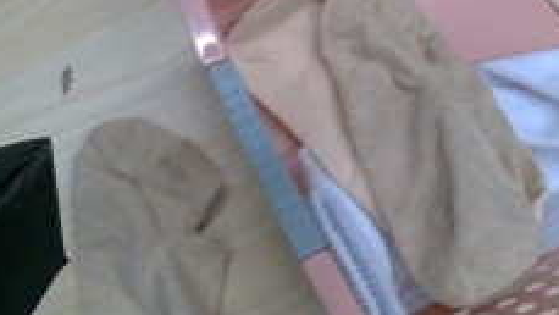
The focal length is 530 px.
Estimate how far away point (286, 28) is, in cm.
28.8
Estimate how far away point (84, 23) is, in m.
0.294
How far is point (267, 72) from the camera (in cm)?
28.1
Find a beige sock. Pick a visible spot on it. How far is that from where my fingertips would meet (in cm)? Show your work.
Where the fingertips would meet: pixel (313, 164), depth ≈ 11.4 cm
Beige sock: pixel (147, 184), depth ≈ 26.3 cm
Forward = object depth − fingertip depth = 26.3 − 11.4 = 14.9 cm
Right of the fingertips ≈ -7.0 cm
Down from the fingertips ≈ 2.0 cm
Total distance = √(forward² + right² + down²) = √(14.9² + (-7.0)² + 2.0²) = 16.6 cm
